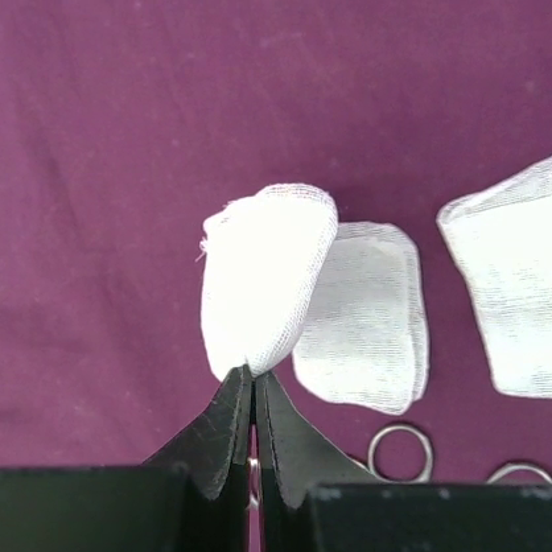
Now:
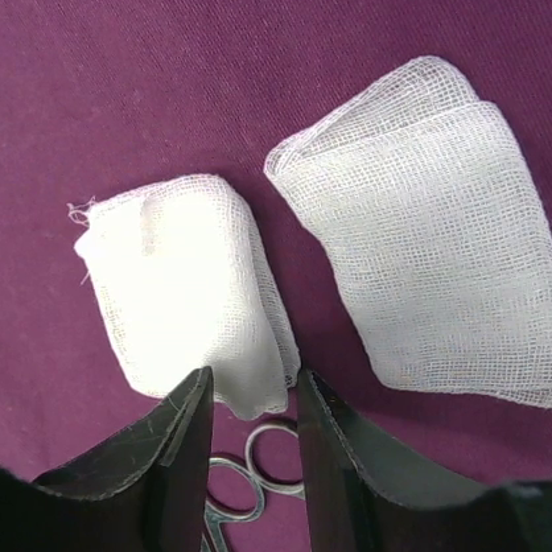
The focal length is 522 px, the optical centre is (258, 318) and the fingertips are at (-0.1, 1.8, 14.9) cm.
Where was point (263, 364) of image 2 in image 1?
[401, 371]
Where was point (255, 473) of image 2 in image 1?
[374, 471]
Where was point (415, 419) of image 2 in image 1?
[523, 420]
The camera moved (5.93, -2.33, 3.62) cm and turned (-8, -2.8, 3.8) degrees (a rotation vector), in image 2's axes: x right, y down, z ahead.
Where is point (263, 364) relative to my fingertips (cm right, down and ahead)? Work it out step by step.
In image 1: (401, 371)
Lens distortion: small
Without the rotation = (401, 371) rotated by (8, 2.8, -3.8) degrees = (429, 288)
Disparity in x = 429 − 263 = 166 px
Pixels from centre = 429 − 258 = 171 px
Depth = (focal length × move right − pixels from centre × move ahead) ÷ disparity = (522 × 5.93 − 171 × 3.62) ÷ 166 = (3095.46 − 619.02) ÷ 166 = 2476.44 ÷ 166 = 14.9 cm
Right of the camera = (x − centre x) × depth ÷ focal length = (263 − 258) × 14.9 ÷ 522 = 0.1 cm
Down from the camera = (y − centre y) × depth ÷ focal length = (364 − 318) × 14.9 ÷ 522 = 1.3 cm
Offset = (right, down, depth) − fingertips = (0.1, 1.3, 14.9) − (-0.1, 1.8, 14.9) = (0.2, -0.5, 0.0) cm
If I closed now, would that point be between the fingertips? yes
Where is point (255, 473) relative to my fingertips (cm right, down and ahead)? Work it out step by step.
In image 1: (374, 471)
Lens distortion: small
Without the rotation = (374, 471) rotated by (8, 2.8, -3.8) degrees = (405, 387)
Disparity in x = 405 − 255 = 150 px
Pixels from centre = 405 − 258 = 147 px
Depth = (focal length × move right − pixels from centre × move ahead) ÷ disparity = (522 × 5.93 − 147 × 3.62) ÷ 150 = (3095.46 − 532.14) ÷ 150 = 2563.32 ÷ 150 = 17.1 cm
Right of the camera = (x − centre x) × depth ÷ focal length = (255 − 258) × 17.1 ÷ 522 = -0.1 cm
Down from the camera = (y − centre y) × depth ÷ focal length = (473 − 318) × 17.1 ÷ 522 = 5.1 cm
Offset = (right, down, depth) − fingertips = (-0.1, 5.1, 17.1) − (-0.1, 1.8, 14.9) = (0.0, 3.3, 2.2) cm
If I closed now, would that point be between the fingertips? no
